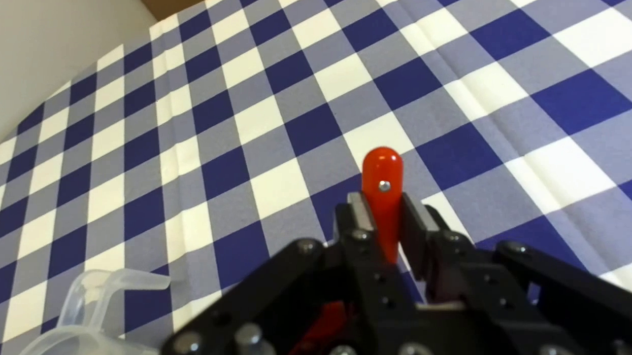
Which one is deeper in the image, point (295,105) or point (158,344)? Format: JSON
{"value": "point (295,105)"}
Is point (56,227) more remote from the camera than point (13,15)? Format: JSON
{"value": false}
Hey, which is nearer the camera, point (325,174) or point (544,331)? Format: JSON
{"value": "point (544,331)"}
